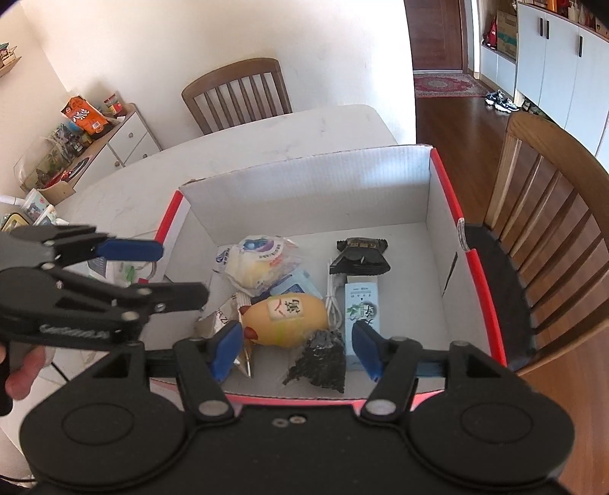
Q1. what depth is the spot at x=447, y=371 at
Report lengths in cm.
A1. Roughly 7.3 centimeters

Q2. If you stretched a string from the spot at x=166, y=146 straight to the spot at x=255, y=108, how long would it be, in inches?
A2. Roughly 20.7 inches

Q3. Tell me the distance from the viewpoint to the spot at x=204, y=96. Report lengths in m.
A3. Roughly 1.048 meters

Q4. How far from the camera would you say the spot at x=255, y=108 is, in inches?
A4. Roughly 44.1 inches

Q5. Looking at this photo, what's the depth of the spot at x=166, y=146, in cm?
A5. Roughly 127.7 centimeters

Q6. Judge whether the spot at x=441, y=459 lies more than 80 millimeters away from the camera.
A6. No

